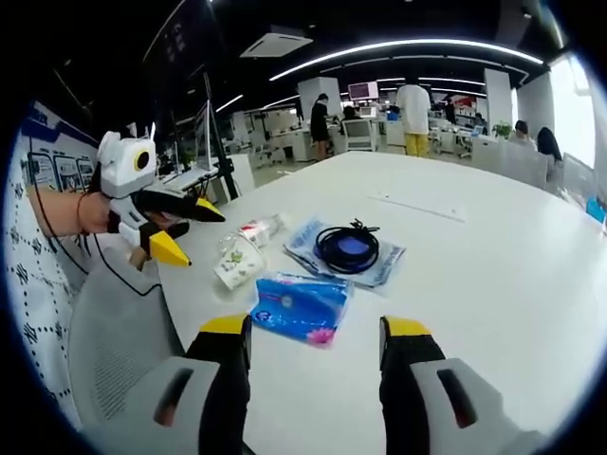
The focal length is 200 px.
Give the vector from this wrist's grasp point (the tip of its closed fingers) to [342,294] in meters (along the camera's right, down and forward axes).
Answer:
(0.029, 0.027, 0.121)

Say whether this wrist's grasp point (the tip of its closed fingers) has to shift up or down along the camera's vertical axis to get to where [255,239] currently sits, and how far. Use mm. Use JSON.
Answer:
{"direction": "up", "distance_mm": 38}

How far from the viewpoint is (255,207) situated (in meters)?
0.637

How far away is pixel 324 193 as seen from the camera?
2.074 ft

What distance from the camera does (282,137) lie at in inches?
178.48

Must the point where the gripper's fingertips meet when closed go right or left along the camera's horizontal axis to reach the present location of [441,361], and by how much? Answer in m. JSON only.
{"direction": "right", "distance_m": 0.038}

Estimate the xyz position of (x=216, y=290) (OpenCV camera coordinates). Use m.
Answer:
(-0.179, 0.112, 0.333)

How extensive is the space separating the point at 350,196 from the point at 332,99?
5337 millimetres

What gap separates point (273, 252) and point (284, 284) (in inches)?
5.72

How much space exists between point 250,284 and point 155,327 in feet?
0.731

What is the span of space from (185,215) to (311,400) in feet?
0.915

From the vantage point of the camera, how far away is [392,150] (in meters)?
3.952

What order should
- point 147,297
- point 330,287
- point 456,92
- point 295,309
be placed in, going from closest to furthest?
1. point 295,309
2. point 330,287
3. point 147,297
4. point 456,92

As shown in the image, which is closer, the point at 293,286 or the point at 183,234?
the point at 293,286

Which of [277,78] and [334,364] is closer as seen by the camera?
[334,364]

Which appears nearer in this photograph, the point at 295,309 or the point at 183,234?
the point at 295,309

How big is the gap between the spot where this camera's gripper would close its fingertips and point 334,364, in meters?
0.127

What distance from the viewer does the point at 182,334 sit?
9.80 inches

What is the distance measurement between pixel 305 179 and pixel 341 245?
0.491 meters

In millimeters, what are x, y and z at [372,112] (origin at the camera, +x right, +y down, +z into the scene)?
(1097, -2164, 3072)

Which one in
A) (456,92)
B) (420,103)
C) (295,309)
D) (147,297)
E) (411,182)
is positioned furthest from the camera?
(456,92)

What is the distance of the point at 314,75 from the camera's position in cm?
438.2

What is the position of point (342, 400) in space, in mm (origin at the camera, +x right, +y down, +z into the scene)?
(33, 184, 157)

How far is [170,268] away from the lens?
1.348 feet

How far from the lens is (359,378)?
6.95 inches

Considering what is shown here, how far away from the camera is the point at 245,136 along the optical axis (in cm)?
505.3

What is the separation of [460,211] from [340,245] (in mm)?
350
